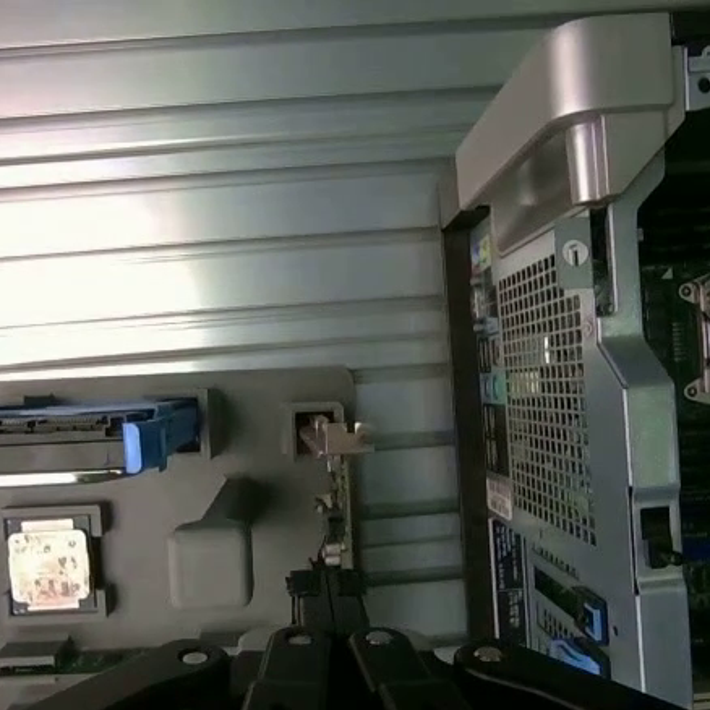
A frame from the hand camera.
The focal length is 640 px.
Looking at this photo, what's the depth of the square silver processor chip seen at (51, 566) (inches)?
13.7 inches
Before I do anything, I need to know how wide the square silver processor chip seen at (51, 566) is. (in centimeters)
4.4 centimeters
